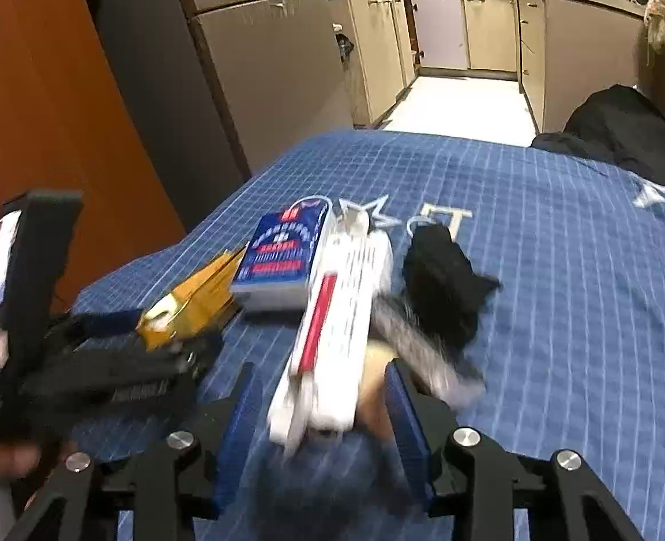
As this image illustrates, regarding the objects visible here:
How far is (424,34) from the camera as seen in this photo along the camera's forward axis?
93.89 inches

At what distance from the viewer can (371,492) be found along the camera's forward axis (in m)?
0.14

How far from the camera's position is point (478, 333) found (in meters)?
0.20

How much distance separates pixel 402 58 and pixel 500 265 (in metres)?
2.29

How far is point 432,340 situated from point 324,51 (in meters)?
1.13

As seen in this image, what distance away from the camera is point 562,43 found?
95.8cm

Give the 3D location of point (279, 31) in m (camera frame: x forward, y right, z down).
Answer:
(0.785, -0.137, -0.642)

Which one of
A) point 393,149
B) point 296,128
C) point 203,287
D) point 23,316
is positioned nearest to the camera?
point 23,316

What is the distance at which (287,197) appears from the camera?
0.35 m

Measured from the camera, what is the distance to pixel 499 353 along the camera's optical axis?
0.600 ft

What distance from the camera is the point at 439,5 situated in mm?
2141

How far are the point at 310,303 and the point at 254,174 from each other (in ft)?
2.49

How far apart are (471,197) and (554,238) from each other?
84 mm

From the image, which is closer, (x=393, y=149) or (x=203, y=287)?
(x=203, y=287)

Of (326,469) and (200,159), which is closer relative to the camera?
(326,469)

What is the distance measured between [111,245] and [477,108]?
6.823ft

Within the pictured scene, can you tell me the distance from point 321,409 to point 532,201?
0.26 metres

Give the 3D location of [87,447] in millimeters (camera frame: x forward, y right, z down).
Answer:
(179, -171, 121)

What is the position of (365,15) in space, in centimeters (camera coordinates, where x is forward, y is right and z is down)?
(139.1, 16.8, -123.9)

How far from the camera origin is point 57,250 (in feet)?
0.37

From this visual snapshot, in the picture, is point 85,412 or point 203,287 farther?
point 203,287

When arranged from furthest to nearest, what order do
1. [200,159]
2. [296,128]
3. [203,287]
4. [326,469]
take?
1. [296,128]
2. [200,159]
3. [203,287]
4. [326,469]

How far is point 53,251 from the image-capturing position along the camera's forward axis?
0.11 m
